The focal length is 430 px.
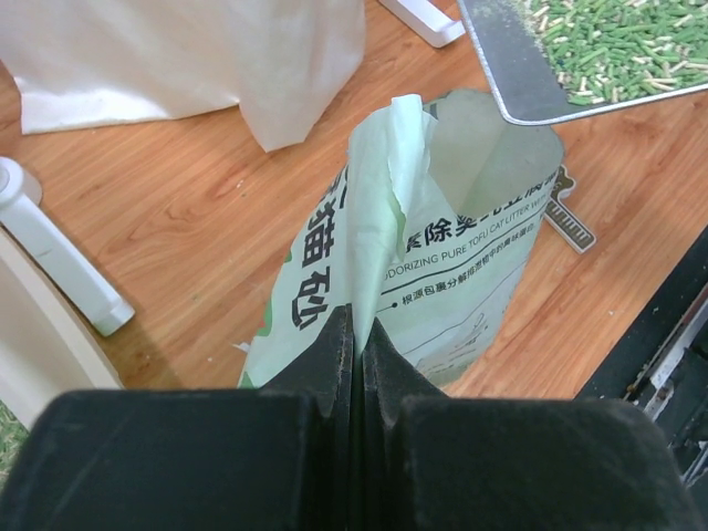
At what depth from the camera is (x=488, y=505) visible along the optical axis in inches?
1.15

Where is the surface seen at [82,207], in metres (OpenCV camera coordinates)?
(-0.262, -0.058, 0.403)

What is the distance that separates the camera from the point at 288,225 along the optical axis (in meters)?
0.407

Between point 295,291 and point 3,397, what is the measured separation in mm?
173

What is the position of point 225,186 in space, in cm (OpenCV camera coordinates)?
(-13.2, -8.1, 41.8)

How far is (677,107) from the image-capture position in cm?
48.6

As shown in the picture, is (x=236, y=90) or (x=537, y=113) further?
(x=236, y=90)

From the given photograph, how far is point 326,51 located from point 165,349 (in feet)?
0.923

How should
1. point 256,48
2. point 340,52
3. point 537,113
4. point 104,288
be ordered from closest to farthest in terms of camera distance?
point 537,113 → point 256,48 → point 104,288 → point 340,52

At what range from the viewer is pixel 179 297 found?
0.376 meters

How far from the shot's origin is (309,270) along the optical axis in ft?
0.579

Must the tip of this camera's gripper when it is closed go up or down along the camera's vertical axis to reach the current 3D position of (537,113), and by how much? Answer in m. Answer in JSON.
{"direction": "up", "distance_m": 0.062}

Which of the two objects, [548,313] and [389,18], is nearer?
[548,313]

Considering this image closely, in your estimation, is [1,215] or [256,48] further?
[1,215]

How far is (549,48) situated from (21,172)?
0.443 meters

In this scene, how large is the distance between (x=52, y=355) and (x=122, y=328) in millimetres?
113

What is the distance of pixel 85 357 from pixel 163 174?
213 mm

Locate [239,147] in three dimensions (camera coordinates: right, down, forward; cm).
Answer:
(-12.3, -12.3, 43.6)

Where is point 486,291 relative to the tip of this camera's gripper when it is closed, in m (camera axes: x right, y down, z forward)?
(0.062, -0.008, 0.061)

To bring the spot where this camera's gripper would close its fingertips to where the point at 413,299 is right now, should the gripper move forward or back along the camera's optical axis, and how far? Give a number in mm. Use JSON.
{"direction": "forward", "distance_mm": 30}

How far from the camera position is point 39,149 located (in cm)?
42.2

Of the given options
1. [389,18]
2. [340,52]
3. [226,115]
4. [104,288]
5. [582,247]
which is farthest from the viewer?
[389,18]

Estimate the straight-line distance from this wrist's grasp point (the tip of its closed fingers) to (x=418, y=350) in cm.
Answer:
6.0

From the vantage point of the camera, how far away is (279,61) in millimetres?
315

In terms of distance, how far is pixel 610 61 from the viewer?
0.126 m

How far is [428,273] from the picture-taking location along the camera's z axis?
0.177 metres

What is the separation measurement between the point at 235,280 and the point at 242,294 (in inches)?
0.61
